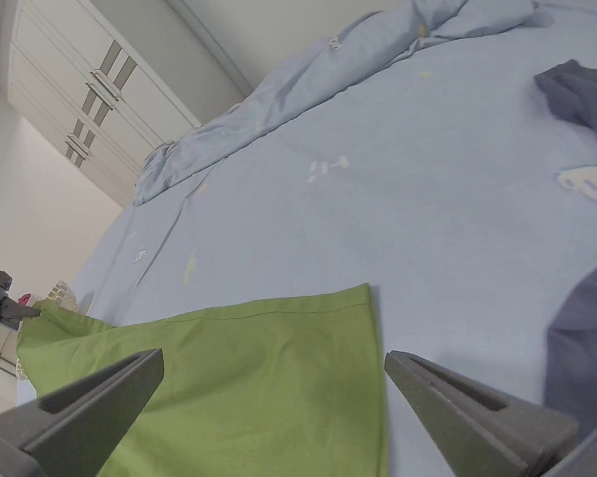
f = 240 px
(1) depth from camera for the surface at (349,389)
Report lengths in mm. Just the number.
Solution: 107
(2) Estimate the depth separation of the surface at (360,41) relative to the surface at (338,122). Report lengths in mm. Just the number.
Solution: 62
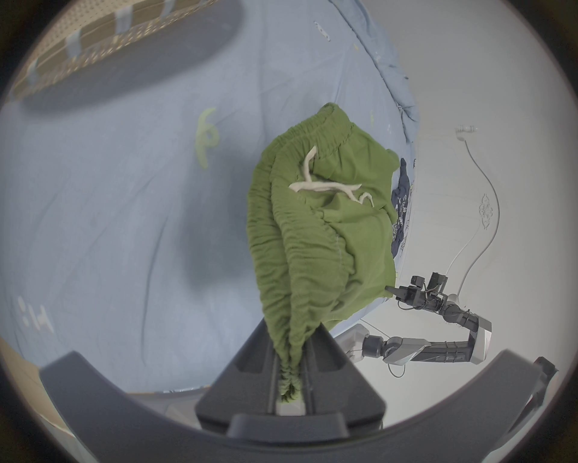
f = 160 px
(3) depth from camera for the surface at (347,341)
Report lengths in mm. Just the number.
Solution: 441
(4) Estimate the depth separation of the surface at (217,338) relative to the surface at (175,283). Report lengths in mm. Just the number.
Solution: 31
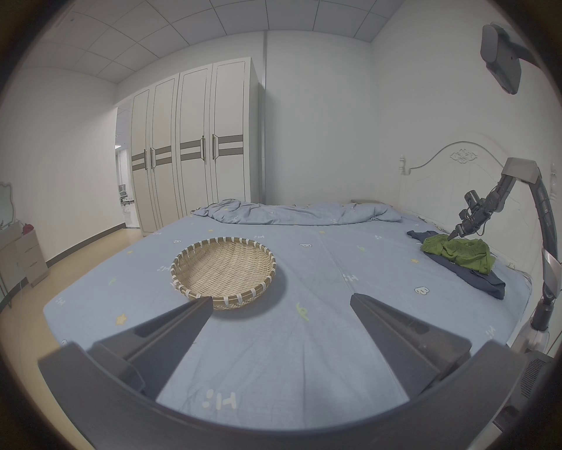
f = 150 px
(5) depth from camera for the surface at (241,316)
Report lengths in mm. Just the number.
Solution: 296
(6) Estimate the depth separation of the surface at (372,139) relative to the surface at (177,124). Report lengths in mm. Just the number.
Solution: 475
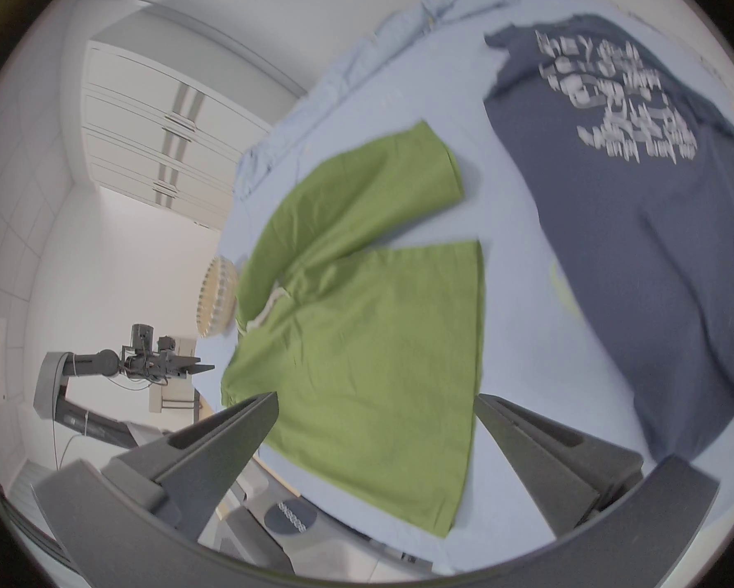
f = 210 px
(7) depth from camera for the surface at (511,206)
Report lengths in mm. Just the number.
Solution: 165
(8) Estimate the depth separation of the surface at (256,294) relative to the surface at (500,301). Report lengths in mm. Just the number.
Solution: 204
